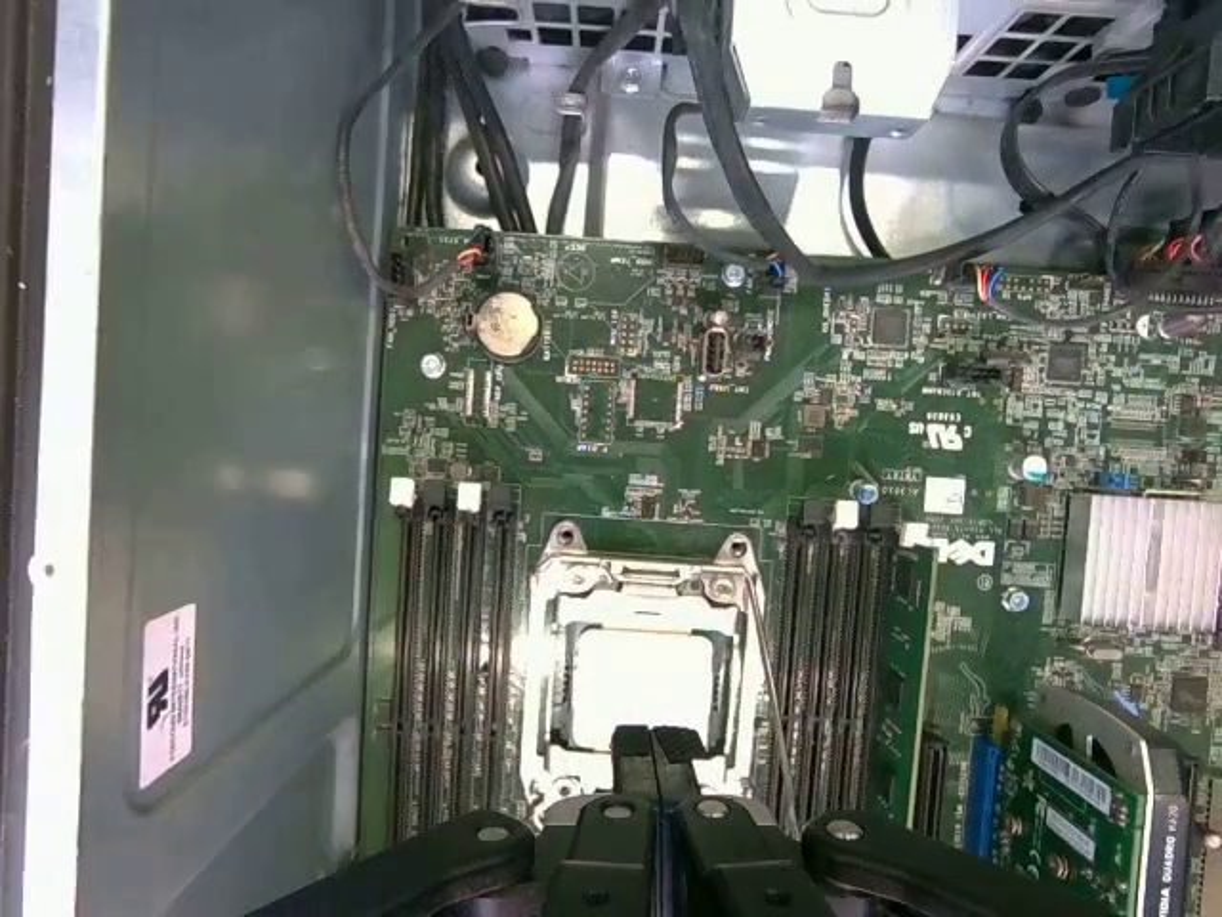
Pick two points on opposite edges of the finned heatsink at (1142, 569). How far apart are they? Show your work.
True size ≈ 4.2 cm
Endpoints: (1138, 628), (1147, 498)
Apparent size = √((1147 - 1138)² + (628 - 498)²) = 130 px
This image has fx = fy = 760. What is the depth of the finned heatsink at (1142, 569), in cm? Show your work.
Distance from the camera = focal length · true size / apparent size = 760 · 4.2 / 130 = 24.6 cm
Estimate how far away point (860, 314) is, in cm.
24.7
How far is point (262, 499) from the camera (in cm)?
17.5
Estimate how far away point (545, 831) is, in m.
0.112
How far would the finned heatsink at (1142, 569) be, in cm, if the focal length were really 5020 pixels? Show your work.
Distance from the camera = focal length · true size / apparent size = 5020 · 4.2 / 130 = 162.2 cm
